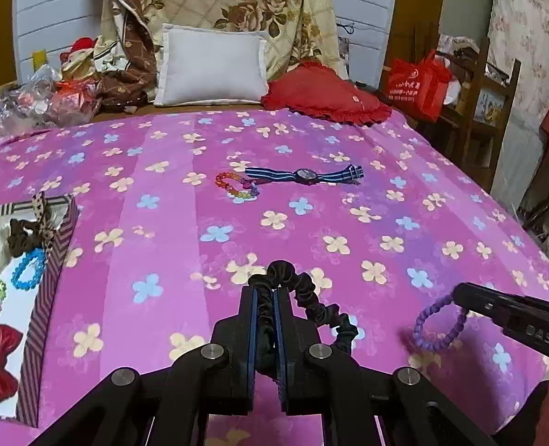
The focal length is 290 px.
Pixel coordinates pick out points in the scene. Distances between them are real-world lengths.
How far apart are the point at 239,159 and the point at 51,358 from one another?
0.464 metres

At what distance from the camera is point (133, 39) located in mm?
776

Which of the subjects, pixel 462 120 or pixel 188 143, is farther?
pixel 462 120

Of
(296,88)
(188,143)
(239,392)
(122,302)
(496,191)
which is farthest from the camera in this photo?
(496,191)

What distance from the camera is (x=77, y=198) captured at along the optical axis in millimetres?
401

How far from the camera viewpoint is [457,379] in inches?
9.40

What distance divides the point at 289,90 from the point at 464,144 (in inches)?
33.55

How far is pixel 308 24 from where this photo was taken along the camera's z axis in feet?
3.075

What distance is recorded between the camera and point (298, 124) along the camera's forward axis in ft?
2.422

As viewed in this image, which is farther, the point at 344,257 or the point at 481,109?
the point at 481,109

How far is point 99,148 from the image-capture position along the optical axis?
21.54 inches

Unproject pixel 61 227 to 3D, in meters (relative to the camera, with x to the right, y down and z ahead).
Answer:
(-0.278, 0.005, 0.300)

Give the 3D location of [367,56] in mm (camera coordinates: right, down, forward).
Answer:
(482, -852, 1240)

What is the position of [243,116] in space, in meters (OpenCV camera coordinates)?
(-0.084, -0.292, 0.744)

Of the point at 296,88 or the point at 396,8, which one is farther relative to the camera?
the point at 396,8

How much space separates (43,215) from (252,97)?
2.663 ft

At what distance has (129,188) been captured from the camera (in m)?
0.438

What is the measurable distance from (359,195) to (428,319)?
0.847 feet

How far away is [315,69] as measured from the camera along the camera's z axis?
0.961m

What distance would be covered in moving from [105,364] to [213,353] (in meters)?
0.230

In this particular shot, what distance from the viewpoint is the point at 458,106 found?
110.0 cm

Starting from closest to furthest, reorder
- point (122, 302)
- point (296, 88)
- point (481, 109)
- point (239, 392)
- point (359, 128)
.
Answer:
point (239, 392), point (122, 302), point (359, 128), point (296, 88), point (481, 109)

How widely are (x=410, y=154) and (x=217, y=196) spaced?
542 mm
